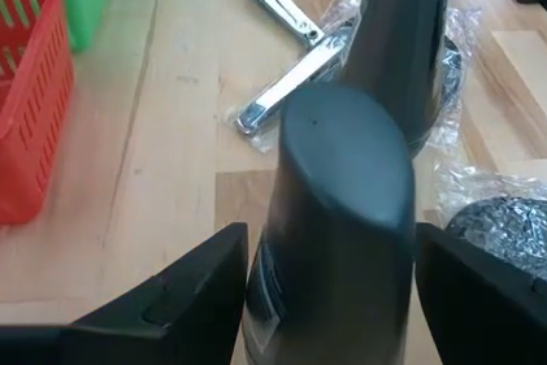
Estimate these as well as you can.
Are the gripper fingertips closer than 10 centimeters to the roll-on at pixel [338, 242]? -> Yep
